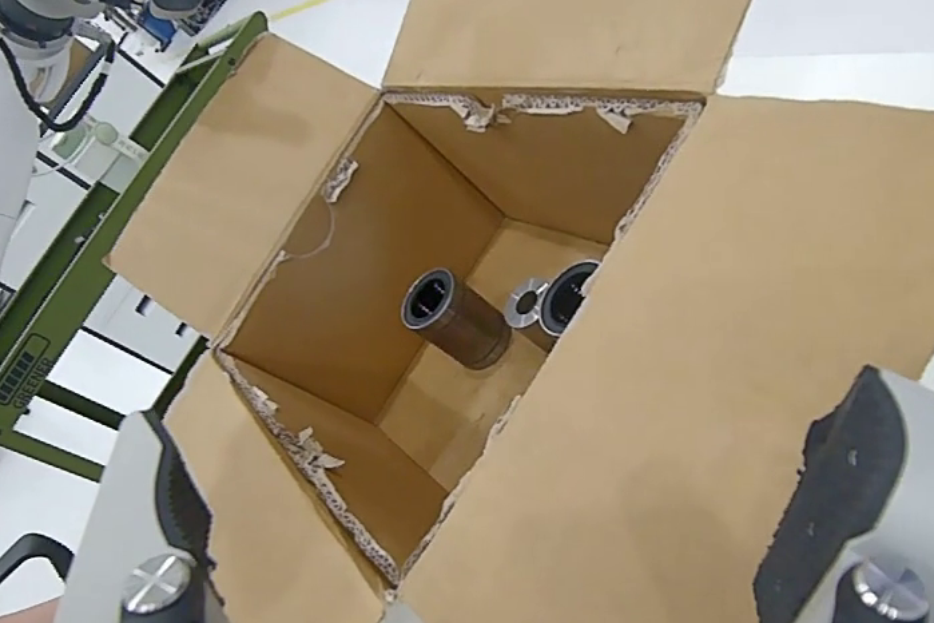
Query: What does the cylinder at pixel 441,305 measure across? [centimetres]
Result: 4.7 centimetres.
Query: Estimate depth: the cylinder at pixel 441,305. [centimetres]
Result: 44.7 centimetres.
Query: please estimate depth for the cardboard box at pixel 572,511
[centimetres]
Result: 20.4 centimetres.
